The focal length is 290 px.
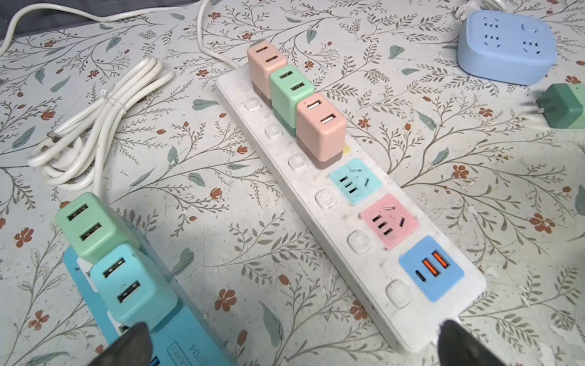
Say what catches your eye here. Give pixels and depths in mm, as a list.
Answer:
- white power strip [343,218]: 230 mm
- blue power strip [184,365]: 184 mm

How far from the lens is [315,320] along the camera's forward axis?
0.731 feet

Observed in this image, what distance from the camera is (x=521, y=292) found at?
0.746 ft

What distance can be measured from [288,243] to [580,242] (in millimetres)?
248

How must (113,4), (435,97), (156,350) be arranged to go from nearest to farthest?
1. (156,350)
2. (435,97)
3. (113,4)

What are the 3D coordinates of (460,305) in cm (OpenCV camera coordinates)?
(11.3, 7.7, 19.6)

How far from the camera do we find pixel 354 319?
0.728ft

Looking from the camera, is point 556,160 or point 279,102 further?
point 556,160

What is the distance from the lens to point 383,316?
7.69 inches

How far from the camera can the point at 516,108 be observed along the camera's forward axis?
32.3 centimetres

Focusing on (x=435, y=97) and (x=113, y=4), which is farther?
(x=113, y=4)

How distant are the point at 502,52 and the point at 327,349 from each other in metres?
0.35

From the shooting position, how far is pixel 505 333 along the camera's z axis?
0.21m

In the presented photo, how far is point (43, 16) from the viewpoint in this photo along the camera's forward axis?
443 millimetres

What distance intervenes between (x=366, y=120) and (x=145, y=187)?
0.792 ft

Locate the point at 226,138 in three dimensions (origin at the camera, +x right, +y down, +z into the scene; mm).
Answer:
(-72, -46, 316)

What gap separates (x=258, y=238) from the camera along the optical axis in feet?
0.84

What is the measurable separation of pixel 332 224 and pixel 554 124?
27.3 centimetres
